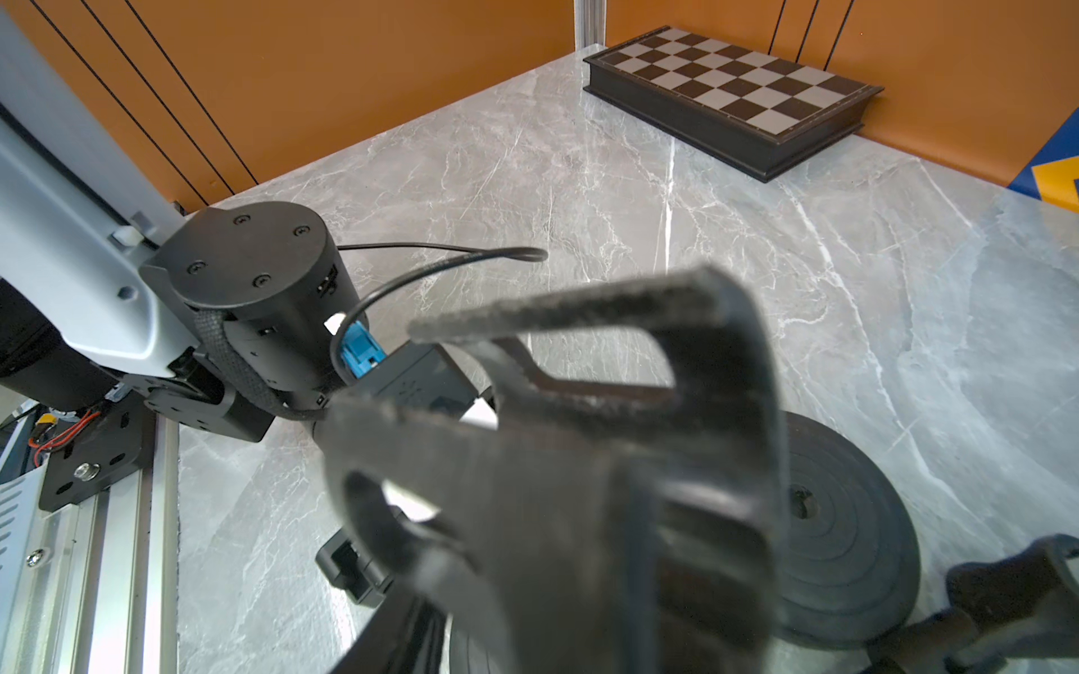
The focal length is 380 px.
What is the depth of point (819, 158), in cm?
39.9
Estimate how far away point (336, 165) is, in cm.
52.7
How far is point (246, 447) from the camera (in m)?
0.28
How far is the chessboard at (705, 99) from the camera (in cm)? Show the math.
Physical size: about 31.5 cm
Edge pixels: (590, 65), (838, 138)
Apparent size = sqrt((838 - 590)^2 + (138 - 65)^2) = 259 px
Distance = focal length * physical size / apparent size = 380 * 31.5 / 259 = 46.2 cm
